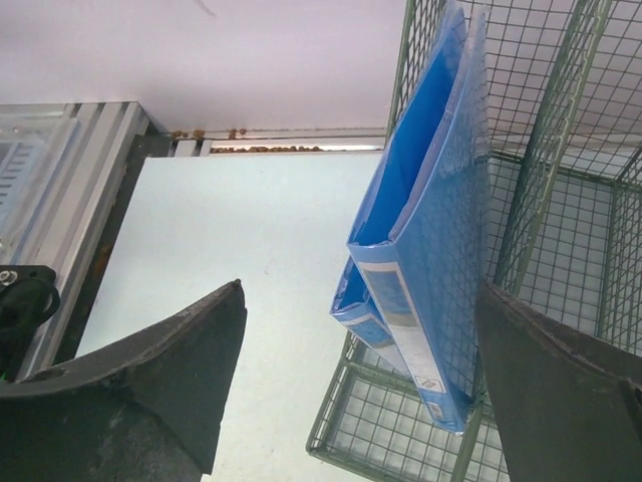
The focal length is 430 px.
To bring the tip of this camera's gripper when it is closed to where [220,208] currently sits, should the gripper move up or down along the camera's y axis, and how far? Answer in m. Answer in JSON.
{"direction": "up", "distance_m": 0.049}

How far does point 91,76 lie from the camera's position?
0.50 m

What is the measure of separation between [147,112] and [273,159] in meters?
0.19

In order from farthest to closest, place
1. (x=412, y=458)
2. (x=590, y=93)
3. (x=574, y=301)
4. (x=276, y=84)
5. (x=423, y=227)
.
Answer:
(x=276, y=84) > (x=590, y=93) > (x=574, y=301) > (x=412, y=458) > (x=423, y=227)

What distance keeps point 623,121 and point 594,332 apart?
225 millimetres

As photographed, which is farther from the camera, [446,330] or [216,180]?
[216,180]

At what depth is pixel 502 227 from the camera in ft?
1.21

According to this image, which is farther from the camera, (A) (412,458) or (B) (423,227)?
(A) (412,458)

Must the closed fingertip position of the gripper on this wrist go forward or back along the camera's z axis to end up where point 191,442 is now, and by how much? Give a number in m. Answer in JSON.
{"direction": "back", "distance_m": 0.046}

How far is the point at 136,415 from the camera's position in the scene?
0.08 m

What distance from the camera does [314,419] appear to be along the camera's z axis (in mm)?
321

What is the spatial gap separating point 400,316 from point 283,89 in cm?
36.3

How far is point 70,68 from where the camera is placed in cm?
49.6

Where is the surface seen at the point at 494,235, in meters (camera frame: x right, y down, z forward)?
(0.151, -0.005, 0.365)

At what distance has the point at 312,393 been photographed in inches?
13.09

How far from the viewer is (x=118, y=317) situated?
393 millimetres

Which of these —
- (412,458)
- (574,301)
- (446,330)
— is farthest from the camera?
(574,301)

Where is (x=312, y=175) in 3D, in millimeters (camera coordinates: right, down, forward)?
(-7, -65, 433)

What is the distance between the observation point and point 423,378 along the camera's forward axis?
215 mm

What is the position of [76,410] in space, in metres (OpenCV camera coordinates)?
(-0.034, 0.024, 0.064)

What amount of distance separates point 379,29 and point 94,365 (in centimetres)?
39.4

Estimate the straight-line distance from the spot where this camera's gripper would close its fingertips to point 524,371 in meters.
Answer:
0.06

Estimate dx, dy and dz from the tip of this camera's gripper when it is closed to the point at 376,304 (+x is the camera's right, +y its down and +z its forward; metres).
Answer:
(0.010, 0.009, 0.027)

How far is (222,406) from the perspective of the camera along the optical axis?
4.88 inches

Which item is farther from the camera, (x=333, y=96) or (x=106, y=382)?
(x=333, y=96)

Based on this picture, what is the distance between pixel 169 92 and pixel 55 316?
0.26m
